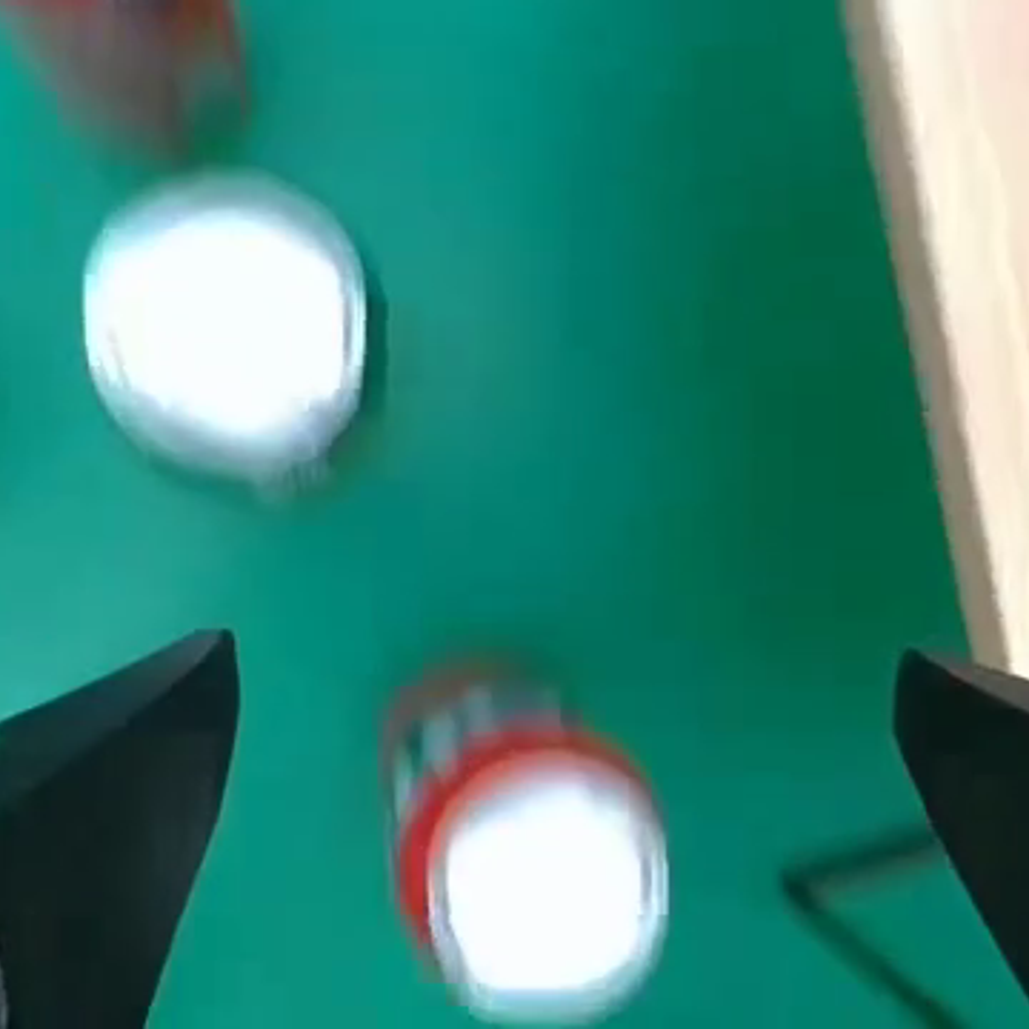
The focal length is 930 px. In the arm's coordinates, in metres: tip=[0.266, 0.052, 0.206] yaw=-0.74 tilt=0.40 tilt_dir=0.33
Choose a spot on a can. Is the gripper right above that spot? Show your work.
Can: pixel (530, 830)
Spot straight below the gripper: (389, 582)
Gap right in the picture ≈ 0.016 m
Gap up in the picture ≈ -0.045 m
Picture right, in the arm's axes = (cos(yaw), sin(yaw)) = (cos(-0.74), sin(-0.74)) = (0.738, -0.674)
Picture up, in the arm's axes = (-sin(yaw), cos(yaw)) = (0.674, 0.738)
Move = gap right * picture right + gap up * picture up = 0.016 * (0.738, -0.674) + (-0.045) * (0.674, 0.738) = (-0.019, -0.044) m
Goal = tip + move = (0.266, 0.052) + (-0.019, -0.044) = (0.247, 0.008) m
Distance to move = sqrt((-0.019)^2 + (-0.044)^2) = 0.048 m
Lined up (within 0.02 m)? 0.048 >= 0.02, so no
